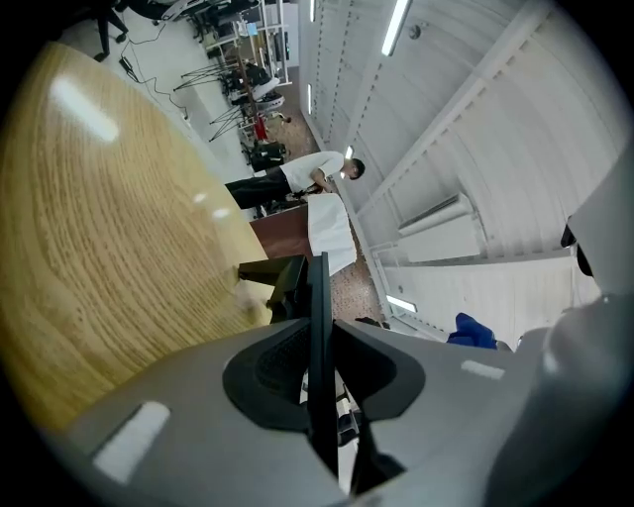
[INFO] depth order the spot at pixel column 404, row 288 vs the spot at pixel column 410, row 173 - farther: the spot at pixel column 404, row 288
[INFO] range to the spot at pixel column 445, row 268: 6.6 ft
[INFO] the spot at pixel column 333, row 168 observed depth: 4.5 ft
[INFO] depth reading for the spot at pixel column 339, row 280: 14.1 ft
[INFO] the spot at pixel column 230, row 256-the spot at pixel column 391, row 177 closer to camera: the spot at pixel column 230, row 256
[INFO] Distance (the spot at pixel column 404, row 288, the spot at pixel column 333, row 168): 11.8 ft
